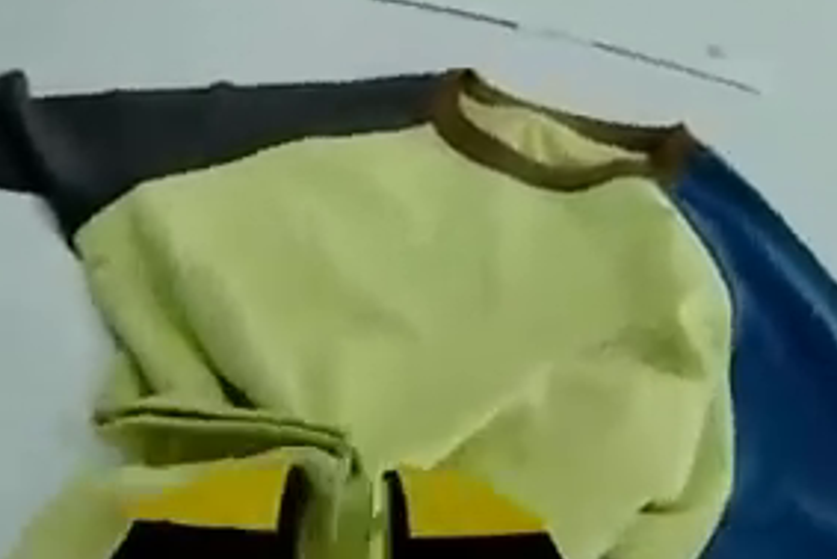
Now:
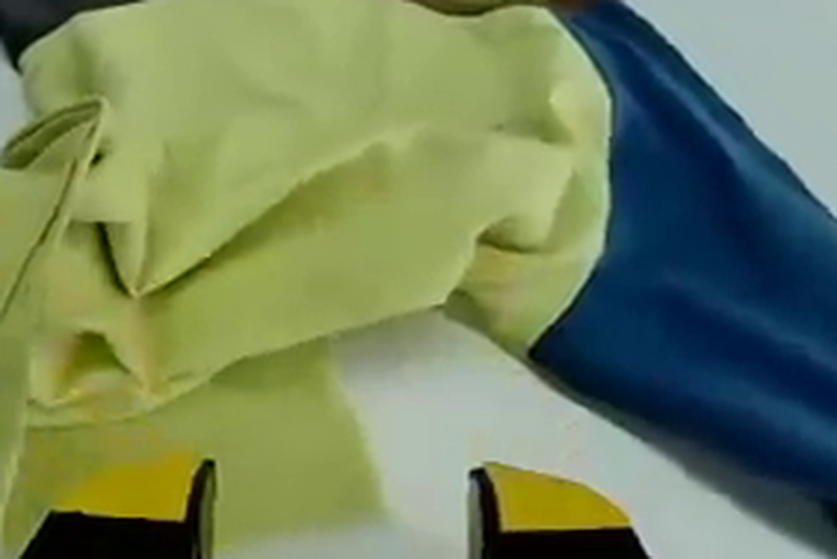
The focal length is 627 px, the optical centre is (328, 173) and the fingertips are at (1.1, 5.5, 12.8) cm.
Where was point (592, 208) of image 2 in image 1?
[723, 439]
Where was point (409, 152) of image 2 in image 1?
[547, 405]
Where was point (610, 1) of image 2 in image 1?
[712, 161]
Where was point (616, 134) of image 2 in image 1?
[736, 339]
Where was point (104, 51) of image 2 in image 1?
[177, 239]
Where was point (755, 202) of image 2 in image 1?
out of view
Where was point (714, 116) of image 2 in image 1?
[824, 298]
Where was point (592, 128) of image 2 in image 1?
[716, 340]
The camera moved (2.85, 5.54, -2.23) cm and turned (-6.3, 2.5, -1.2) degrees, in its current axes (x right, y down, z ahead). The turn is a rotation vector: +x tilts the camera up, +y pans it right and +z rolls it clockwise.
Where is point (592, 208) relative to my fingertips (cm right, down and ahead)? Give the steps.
Same point in image 1: (723, 439)
Lens distortion: too large to triangulate
Depth ≈ 18.4 cm
Right of the camera ≈ 8.3 cm
Down from the camera ≈ 1.1 cm
From the fingertips = (right, down, depth) - fingertips = (8.3, 1.1, 18.4) - (1.1, 5.5, 12.8) = (7.2, -4.4, 5.6) cm
Between the fingers? no
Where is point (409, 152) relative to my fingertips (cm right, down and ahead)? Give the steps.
Same point in image 1: (547, 405)
Lens distortion: too large to triangulate
Depth ≈ 19.5 cm
Right of the camera = (x - centre x) · depth / focal length = (409 - 328) · 19.5 / 627 = 2.5 cm
Down from the camera = (y - centre y) · depth / focal length = (152 - 173) · 19.5 / 627 = -0.7 cm
From the fingertips = (right, down, depth) - fingertips = (2.5, -0.7, 19.5) - (1.1, 5.5, 12.8) = (1.4, -6.2, 6.7) cm
Between the fingers? no
